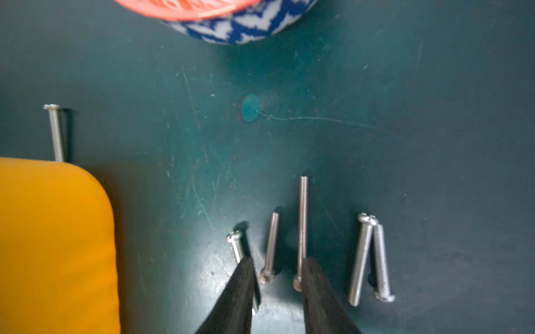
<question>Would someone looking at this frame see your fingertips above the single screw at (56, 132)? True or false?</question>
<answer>false</answer>
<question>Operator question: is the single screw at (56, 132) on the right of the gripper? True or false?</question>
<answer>false</answer>
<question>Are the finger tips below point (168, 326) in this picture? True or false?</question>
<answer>false</answer>
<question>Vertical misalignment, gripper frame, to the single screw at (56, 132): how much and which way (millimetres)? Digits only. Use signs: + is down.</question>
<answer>-46</answer>
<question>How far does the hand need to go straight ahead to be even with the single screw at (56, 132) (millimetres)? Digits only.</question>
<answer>67</answer>
